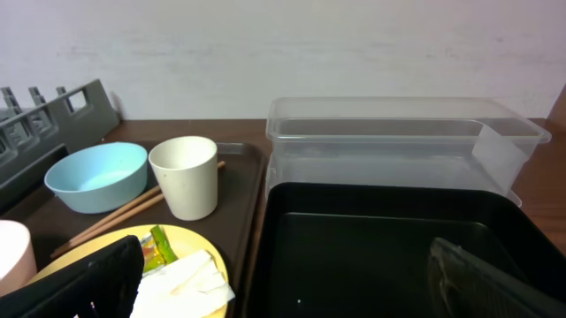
The TCP, moving up or down in the tool frame to center on the white bowl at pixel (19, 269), needs to go 11.7 cm down.
To be level with the plate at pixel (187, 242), the gripper must still advance 17.2 cm.
The white bowl is at a depth of 24.3 cm.
Relative to the jaws, the side-to-side position of the plate is 10.2 cm left.
Relative to the end effector, the white bowl falls on the left.
To be in line with the brown tray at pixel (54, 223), the fingertips should slide 27.5 cm left.
